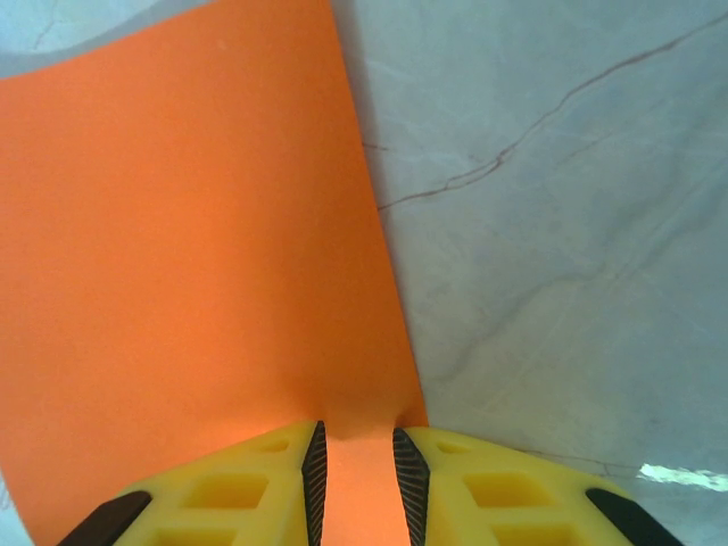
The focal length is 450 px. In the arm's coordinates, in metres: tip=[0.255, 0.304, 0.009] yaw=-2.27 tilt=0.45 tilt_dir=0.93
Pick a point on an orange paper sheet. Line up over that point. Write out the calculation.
Orange paper sheet: pixel (198, 295)
Where the gripper would land: (367, 439)
Offset right in the image ≈ -0.036 m
Offset up in the image ≈ 0.029 m
Image right, in the arm's axes = (cos(yaw), sin(yaw)) = (cos(-2.27), sin(-2.27)) = (-0.644, -0.765)
Image up, in the arm's axes = (-sin(yaw), cos(yaw)) = (0.765, -0.644)
Move = offset right · image right + offset up · image up = -0.036 · (-0.644, -0.765) + 0.029 · (0.765, -0.644) = (0.045, 0.009) m
New position = tip + move = (0.255, 0.304) + (0.045, 0.009) = (0.300, 0.313) m
Length of the move = √(0.045² + 0.009²) = 0.046 m
Lined up before the move (within 0.02 m)? 0.046 ≥ 0.02, so no
